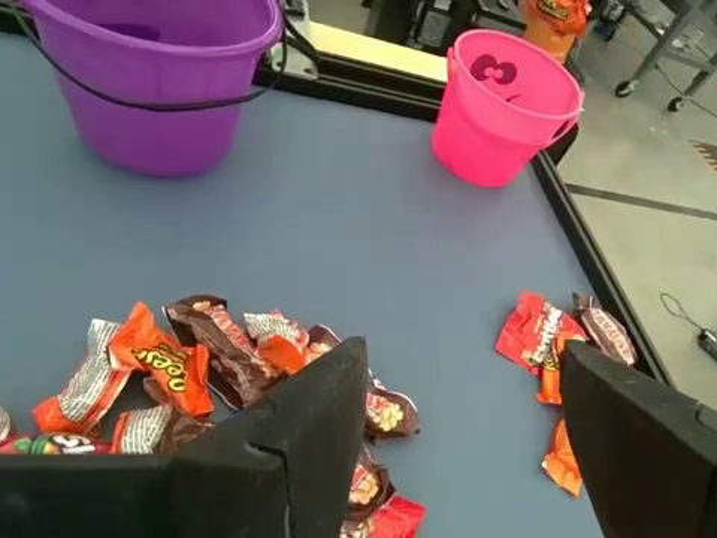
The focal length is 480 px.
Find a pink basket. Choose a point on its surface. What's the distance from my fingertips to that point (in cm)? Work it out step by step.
Where the fingertips would meet: at (468, 355), depth ≈ 10.9 cm
Pink basket: at (526, 117), depth ≈ 46.3 cm
Forward = object depth - fingertip depth = 46.3 - 10.9 = 35.4 cm
Right of the fingertips ≈ 9.0 cm
Down from the fingertips ≈ -16.8 cm
Total distance = √(forward² + right² + down²) = √(35.4² + 9.0² + (-16.8)²) = 40.2 cm
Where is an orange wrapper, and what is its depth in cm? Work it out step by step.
Pixel: (147, 350)
Edge pixels: (122, 328), (207, 389)
Apparent span = √((207 - 122)² + (389 - 328)²) = 105 px
Physical span ≈ 5.8 cm
Distance = focal length × physical span / apparent span = 480 × 5.8 / 105 = 26.5 cm
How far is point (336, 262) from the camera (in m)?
0.404
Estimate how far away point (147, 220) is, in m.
0.359
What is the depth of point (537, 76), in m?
0.558
